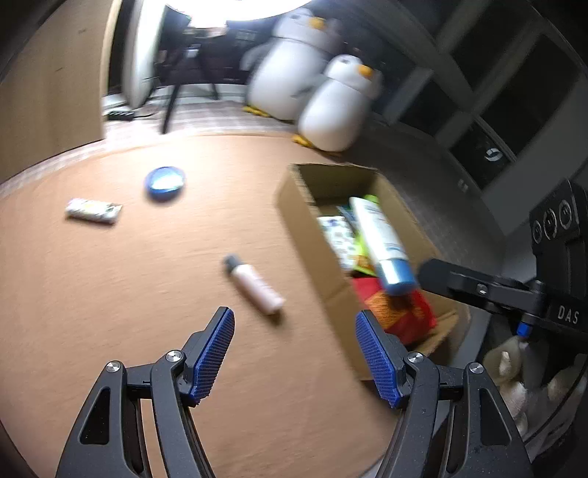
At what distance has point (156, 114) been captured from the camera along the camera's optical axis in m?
0.318

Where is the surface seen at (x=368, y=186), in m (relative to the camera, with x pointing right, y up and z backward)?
(0.123, 0.108, -0.354)

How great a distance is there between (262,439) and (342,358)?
0.405 feet

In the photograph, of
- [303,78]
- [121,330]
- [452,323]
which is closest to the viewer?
[121,330]

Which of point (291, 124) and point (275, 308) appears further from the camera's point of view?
point (291, 124)

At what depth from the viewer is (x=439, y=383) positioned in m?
0.055

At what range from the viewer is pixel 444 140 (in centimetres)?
115.4

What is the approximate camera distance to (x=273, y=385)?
18.6 cm

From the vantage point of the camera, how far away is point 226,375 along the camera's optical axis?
17.6 cm

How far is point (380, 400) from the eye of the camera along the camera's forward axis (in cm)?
21.2

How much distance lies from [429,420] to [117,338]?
22.9 centimetres

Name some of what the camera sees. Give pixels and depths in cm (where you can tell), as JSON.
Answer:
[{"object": "blue round lid", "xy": [165, 182], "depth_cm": 23.7}, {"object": "brown counter", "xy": [110, 294], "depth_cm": 16.4}, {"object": "small white packet", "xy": [92, 210]}, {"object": "dark cap", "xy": [231, 263], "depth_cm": 22.1}]

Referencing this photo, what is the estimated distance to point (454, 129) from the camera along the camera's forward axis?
1065 mm

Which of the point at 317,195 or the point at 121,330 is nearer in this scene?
the point at 121,330

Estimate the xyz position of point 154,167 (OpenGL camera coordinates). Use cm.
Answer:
(-19.5, 11.7, -25.6)

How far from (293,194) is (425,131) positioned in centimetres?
130.9

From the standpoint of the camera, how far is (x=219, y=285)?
0.218 meters

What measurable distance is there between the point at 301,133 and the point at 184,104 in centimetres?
25.8
